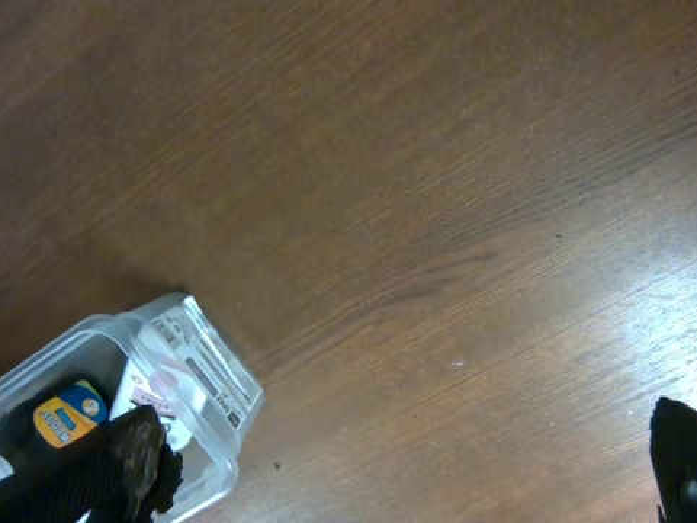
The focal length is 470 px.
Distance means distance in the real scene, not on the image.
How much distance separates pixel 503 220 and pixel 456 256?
0.04 m

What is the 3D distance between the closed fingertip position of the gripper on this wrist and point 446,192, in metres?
0.25

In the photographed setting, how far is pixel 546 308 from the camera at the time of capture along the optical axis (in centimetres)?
33.3

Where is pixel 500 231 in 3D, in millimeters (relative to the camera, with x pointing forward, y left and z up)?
(325, -108, 21)

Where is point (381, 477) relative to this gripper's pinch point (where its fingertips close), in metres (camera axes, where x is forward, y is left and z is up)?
(0.291, -0.019, -0.143)

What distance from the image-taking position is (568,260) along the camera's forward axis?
32.2cm

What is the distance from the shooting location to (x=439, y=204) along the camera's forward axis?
328 mm

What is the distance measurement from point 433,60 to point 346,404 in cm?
26.2

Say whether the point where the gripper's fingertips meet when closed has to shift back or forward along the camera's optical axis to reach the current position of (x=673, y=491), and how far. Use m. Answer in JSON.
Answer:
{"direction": "back", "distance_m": 0.018}

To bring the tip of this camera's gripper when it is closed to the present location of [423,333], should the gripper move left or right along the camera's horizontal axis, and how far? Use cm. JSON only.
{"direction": "right", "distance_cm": 4.9}

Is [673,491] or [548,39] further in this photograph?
[548,39]

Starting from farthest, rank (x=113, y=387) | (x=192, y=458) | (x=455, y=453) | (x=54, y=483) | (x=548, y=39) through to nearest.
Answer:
(x=113, y=387), (x=455, y=453), (x=192, y=458), (x=548, y=39), (x=54, y=483)

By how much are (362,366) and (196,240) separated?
0.516 feet

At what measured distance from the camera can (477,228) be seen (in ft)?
1.07

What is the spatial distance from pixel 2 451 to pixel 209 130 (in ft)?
0.83

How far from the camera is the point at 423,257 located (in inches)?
13.32

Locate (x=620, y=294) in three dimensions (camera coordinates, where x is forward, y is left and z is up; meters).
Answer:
(0.322, -0.196, -0.024)

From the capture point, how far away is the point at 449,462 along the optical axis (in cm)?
37.3

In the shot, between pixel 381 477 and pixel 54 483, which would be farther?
pixel 381 477

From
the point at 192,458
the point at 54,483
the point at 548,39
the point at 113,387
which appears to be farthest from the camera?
the point at 113,387

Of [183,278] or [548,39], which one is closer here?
[548,39]

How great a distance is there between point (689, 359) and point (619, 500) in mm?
129

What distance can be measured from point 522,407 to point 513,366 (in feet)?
0.11

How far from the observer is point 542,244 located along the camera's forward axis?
323mm

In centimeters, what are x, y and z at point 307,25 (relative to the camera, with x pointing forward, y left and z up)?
(31.6, 2.7, 15.7)

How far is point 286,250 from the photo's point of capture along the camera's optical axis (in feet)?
1.16

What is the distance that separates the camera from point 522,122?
307 millimetres
